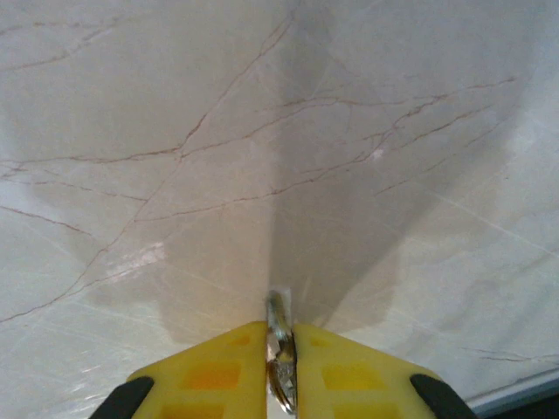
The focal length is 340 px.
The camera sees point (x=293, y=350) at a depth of 8.1 centimetres.
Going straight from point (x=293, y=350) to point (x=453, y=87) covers 6.8 centimetres.
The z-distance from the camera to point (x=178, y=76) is 6.6 centimetres.
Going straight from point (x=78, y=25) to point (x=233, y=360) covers 7.1 centimetres.
